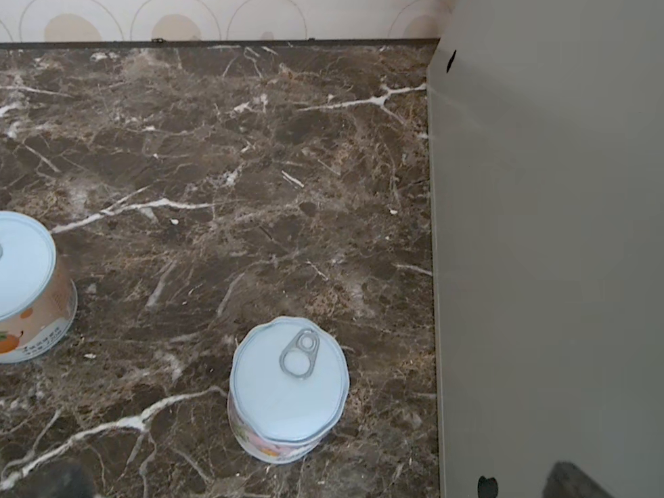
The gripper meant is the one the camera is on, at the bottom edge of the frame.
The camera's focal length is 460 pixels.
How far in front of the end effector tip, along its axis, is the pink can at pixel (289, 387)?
about 149 millimeters
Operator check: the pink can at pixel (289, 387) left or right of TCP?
left
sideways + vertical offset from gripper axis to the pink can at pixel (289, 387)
left 13 millimeters, down 118 millimeters
